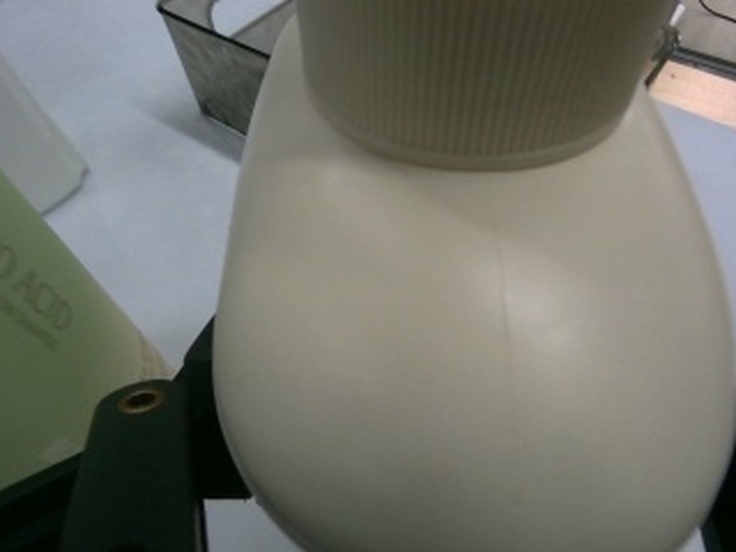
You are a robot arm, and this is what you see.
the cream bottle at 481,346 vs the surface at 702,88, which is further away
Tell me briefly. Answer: The surface at 702,88, by depth.
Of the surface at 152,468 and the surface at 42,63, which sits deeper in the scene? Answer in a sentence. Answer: The surface at 42,63 is further.
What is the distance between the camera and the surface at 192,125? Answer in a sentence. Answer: The surface at 192,125 sits about 349 millimeters away.
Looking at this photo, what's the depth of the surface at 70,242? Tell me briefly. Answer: 295 millimeters from the camera.
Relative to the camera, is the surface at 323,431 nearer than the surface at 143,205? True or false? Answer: True
